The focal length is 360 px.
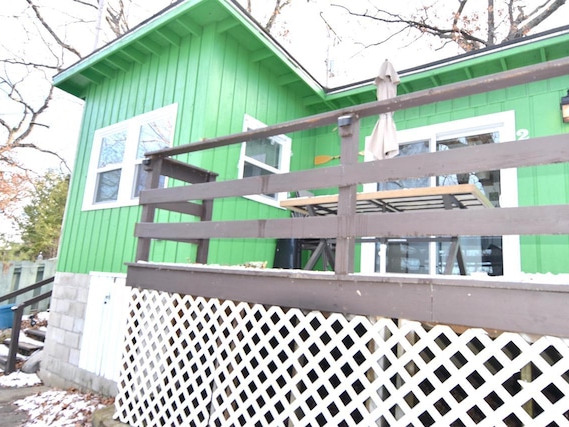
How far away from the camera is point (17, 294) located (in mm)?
6862

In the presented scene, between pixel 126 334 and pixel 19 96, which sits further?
pixel 19 96

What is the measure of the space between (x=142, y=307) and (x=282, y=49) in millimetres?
3520

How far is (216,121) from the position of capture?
426 cm

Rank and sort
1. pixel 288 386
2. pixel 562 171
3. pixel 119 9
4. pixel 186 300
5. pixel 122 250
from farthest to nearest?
1. pixel 119 9
2. pixel 122 250
3. pixel 562 171
4. pixel 186 300
5. pixel 288 386

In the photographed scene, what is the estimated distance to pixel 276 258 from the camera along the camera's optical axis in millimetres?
4861

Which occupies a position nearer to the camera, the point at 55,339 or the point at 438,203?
the point at 438,203

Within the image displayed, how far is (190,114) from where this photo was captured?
14.1 feet

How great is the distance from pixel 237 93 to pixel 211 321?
301 cm

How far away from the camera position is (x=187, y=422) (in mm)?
2581

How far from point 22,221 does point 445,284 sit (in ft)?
46.7

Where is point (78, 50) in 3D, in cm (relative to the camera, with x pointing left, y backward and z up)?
(789, -1395, 625)

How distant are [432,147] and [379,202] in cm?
143

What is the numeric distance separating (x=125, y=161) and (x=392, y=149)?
3.70 m

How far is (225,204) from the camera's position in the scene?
14.1 ft

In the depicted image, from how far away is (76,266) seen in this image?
5368 mm

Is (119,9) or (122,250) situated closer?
(122,250)

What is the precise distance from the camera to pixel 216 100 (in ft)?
14.1

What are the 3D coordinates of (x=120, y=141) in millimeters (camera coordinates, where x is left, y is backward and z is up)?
(2414, -5352, 1061)

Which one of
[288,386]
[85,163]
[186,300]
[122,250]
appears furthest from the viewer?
[85,163]

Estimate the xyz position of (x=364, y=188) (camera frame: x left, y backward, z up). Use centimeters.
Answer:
(-110, -497, 35)

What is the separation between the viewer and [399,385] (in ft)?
7.14

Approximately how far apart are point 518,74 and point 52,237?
13238 mm
